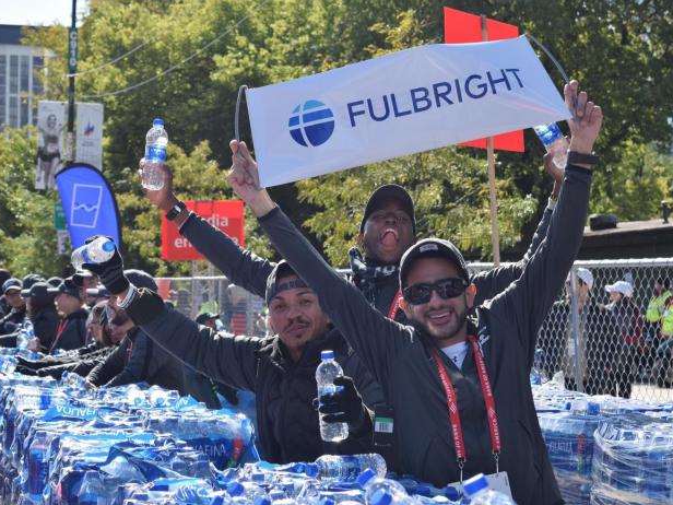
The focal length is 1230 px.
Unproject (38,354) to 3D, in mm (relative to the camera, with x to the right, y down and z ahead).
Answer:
(-2691, 923, 11137)

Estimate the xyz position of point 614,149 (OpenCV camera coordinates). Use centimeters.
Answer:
(677, -251, 2987)

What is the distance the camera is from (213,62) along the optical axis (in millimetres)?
43971

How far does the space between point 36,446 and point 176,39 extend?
39.9 metres

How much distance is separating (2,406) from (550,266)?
420 centimetres

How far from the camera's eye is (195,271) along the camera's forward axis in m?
20.3

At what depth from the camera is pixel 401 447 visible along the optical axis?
13.1 feet

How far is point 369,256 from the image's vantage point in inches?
236

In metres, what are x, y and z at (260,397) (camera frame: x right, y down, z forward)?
(-0.31, 0.59, 5.00)

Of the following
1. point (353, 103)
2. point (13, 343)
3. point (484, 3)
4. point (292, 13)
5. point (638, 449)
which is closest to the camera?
point (638, 449)

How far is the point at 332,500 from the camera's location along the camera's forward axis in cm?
342

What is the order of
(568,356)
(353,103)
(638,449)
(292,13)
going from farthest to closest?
(292,13) → (568,356) → (353,103) → (638,449)

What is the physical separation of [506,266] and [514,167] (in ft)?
74.9

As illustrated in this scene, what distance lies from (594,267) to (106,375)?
4209 millimetres

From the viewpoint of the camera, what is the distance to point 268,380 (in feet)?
16.4

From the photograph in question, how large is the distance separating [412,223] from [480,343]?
2125 mm

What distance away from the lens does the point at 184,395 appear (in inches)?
335

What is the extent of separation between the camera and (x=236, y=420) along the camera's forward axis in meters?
5.60

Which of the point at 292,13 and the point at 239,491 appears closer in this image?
the point at 239,491

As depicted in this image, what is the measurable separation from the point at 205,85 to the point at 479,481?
136 ft

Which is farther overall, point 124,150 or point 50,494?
point 124,150

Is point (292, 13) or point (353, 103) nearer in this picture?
point (353, 103)

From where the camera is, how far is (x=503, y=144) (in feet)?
29.5
